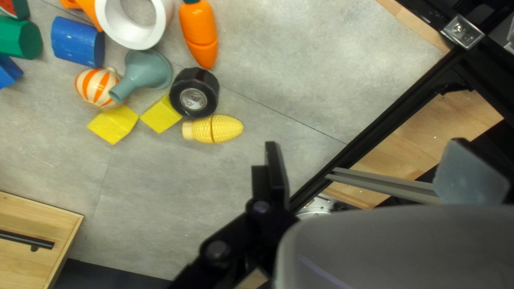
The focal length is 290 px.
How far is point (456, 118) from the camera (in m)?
0.38
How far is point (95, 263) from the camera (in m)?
0.71
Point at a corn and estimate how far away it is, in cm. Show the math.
Pixel: (213, 128)
Opposite edges: (181, 130), (243, 127)
Size in pixels = √((243 − 181)² + (130 − 127)²) = 62 px
Real size ≈ 8.0 cm
Depth = focal length × real size ÷ size in pixels = 290 × 8.0 ÷ 62 = 37.4 cm
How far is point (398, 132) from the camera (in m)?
0.39
